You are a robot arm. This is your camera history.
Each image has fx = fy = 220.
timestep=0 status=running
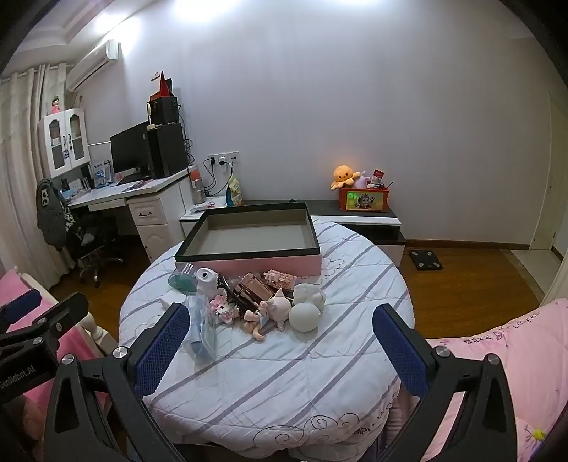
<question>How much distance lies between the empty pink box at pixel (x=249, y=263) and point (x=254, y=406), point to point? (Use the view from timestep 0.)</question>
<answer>~24.0 centimeters</answer>
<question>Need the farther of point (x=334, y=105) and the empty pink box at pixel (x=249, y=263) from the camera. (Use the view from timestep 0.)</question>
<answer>point (x=334, y=105)</answer>
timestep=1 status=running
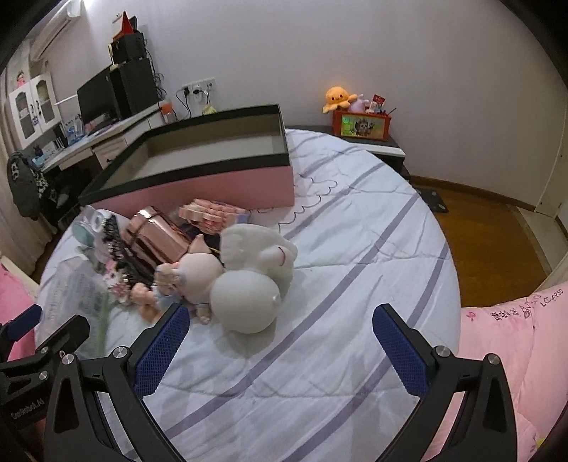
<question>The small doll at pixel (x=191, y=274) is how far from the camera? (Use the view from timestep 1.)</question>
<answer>~13.7 centimeters</answer>
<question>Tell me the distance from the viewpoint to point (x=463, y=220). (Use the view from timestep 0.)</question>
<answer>~142.2 centimeters</answer>
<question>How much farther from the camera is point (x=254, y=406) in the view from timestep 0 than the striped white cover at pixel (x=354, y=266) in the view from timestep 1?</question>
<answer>3.6 centimeters</answer>
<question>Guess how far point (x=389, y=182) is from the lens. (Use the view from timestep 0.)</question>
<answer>~141.8 centimeters</answer>
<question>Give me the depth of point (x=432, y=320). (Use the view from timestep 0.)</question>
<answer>~98.2 centimeters</answer>
